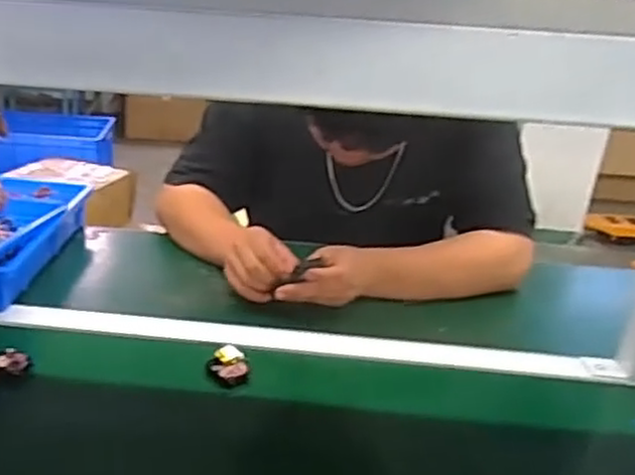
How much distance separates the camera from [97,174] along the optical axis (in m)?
2.53

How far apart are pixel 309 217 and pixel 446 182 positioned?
0.21m

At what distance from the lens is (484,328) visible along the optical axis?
1020 millimetres

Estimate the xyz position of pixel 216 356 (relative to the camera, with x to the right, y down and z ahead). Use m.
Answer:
(-0.112, 0.129, 0.768)

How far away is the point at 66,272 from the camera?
0.98 m

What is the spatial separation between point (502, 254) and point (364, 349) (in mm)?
228

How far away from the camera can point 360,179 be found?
1044 millimetres

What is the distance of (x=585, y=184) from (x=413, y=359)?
206.5cm

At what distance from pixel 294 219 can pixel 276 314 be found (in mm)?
244

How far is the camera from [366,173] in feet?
3.42

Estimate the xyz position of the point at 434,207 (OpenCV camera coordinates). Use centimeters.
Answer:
(16.0, -4.4, 109.1)

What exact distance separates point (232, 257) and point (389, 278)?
20.2 cm

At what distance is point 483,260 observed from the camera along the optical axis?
0.97 metres

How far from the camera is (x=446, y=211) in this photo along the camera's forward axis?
108.7cm

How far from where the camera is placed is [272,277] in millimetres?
866

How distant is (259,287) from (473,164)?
35.1cm

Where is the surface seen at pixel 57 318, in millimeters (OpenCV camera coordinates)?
(-315, 98, 827)

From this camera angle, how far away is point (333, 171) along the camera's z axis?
1.05 m
